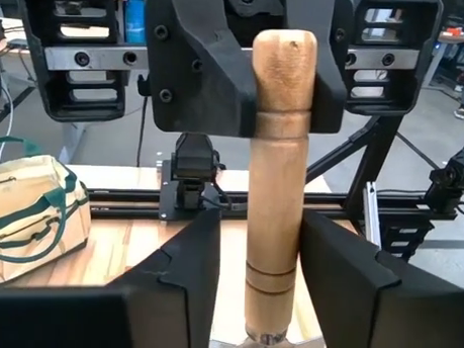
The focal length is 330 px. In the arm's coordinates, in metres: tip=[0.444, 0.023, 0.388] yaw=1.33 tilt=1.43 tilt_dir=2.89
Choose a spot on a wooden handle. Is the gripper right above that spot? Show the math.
Wooden handle: at (274, 166)
Where the gripper would land: (261, 225)
Error right in the picture ~ -0.002 m
Error up in the picture ~ -0.010 m (as if seen from straight overhead; perspective puts the point's pixel above the landing spot)
Picture right, in the arm's axes = (cos(yaw), sin(yaw)) = (cos(1.33), sin(1.33)) = (0.238, 0.971)
Picture up, in the arm's axes = (-sin(yaw), cos(yaw)) = (-0.971, 0.238)
Move = error right * picture right + error up * picture up = -0.002 * (0.238, 0.971) + (-0.010) * (-0.971, 0.238) = (0.009, -0.004) m
New position = tip + move = (0.444, 0.023) + (0.009, -0.004) = (0.453, 0.019) m
Length of the move = sqrt(0.009**2 + (-0.004)**2) = 0.010 m
Lined up (within 0.02 m)? 0.010 < 0.02, so yes
